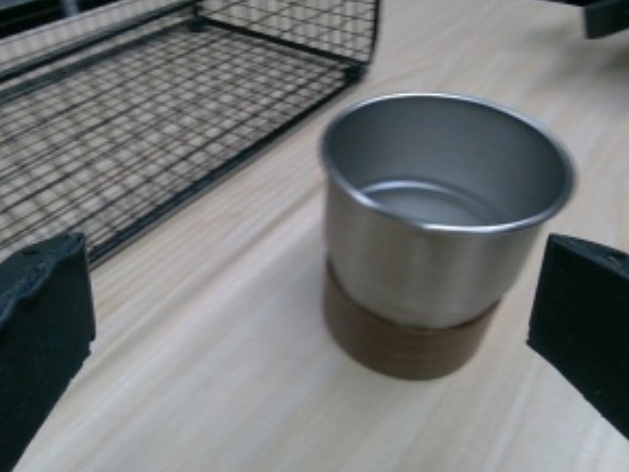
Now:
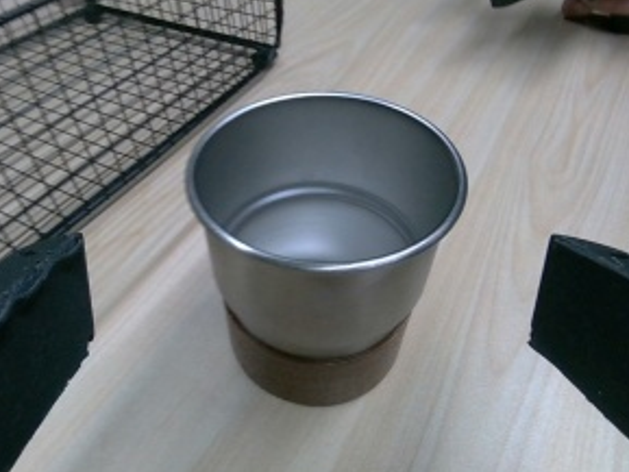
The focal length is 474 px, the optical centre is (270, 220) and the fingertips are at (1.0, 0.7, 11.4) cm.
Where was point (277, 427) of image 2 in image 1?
[365, 393]
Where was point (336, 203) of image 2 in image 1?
[435, 200]
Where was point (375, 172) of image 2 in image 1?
[477, 172]
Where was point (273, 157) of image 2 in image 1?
[386, 148]
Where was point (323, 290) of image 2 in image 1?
[428, 249]
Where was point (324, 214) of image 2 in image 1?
[423, 208]
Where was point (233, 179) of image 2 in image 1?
[352, 162]
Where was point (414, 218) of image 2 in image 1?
[512, 215]
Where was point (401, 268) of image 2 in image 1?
[501, 243]
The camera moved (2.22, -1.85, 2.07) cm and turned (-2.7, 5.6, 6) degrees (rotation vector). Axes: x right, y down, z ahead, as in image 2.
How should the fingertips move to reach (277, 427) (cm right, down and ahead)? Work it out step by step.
Match in image 1: (365, 393)
Lens distortion: small
Without the rotation = (365, 393) rotated by (2.7, -5.6, -6) degrees = (332, 357)
Disparity in y = 357 - 427 = -70 px
Pixels from centre = 357 - 220 = 137 px
Depth = (focal length × move down - pixels from centre × move ahead) / disparity = (474 × (-1.85) - 137 × 2.07) / (-70) = (-876.9 - 283.59) / (-70) = -1160.49 / (-70) = 16.6 cm
Right of the camera = (x - centre x) × depth / focal length = (277 - 270) × 16.6 / 474 = 0.2 cm
Down from the camera = (y - centre y) × depth / focal length = (427 - 220) × 16.6 / 474 = 7.2 cm
From the fingertips = (right, down, depth) - fingertips = (0.2, 7.2, 16.6) - (1.0, 0.7, 11.4) = (-0.8, 6.5, 5.2) cm
Is that point where the fingertips would close? no
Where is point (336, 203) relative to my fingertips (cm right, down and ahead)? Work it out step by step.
Match in image 1: (435, 200)
Lens distortion: small
Without the rotation = (435, 200) rotated by (2.7, -5.6, -6) degrees = (381, 164)
Disparity in x = 381 - 336 = 45 px
Pixels from centre = 381 - 270 = 111 px
Depth = (focal length × move right - pixels from centre × move ahead) / disparity = (474 × 2.22 - 111 × 2.07) / 45 = (1052.28 - 229.77) / 45 = 822.51 / 45 = 18.3 cm
Right of the camera = (x - centre x) × depth / focal length = (336 - 270) × 18.3 / 474 = 2.5 cm
Down from the camera = (y - centre y) × depth / focal length = (203 - 220) × 18.3 / 474 = -0.7 cm
From the fingertips = (right, down, depth) - fingertips = (2.5, -0.7, 18.3) - (1.0, 0.7, 11.4) = (1.5, -1.4, 6.9) cm
Is that point where the fingertips would close? no
